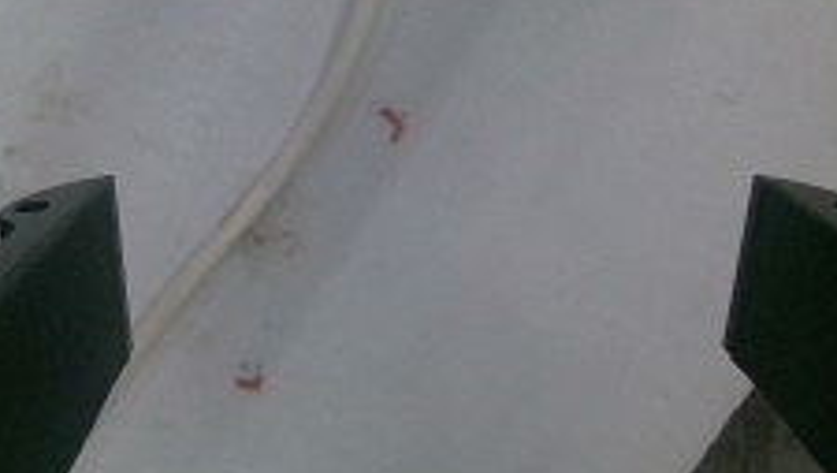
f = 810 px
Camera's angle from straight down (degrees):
13
